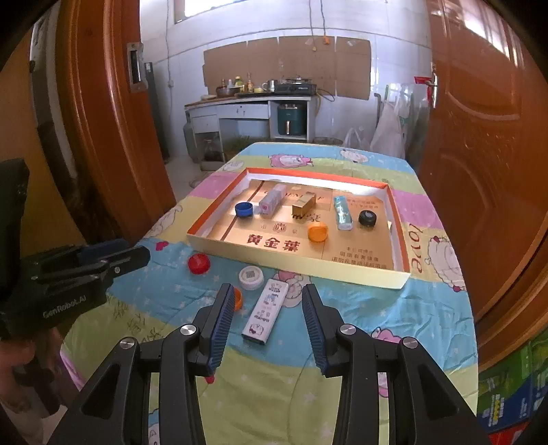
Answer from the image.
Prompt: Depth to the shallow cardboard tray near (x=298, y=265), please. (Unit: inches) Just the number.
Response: 9.8

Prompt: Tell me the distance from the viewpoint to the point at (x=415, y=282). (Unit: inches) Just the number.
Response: 9.0

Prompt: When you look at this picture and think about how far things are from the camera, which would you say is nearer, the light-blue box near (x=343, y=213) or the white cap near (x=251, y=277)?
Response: white cap

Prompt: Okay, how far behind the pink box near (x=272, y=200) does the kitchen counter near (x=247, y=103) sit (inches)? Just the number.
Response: 46.7

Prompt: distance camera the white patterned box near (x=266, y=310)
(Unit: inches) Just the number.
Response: 8.4

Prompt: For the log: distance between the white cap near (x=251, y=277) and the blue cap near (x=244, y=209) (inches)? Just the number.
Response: 5.7

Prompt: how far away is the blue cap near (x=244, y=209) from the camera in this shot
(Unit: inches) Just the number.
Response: 14.0

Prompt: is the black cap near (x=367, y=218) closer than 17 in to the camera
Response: yes

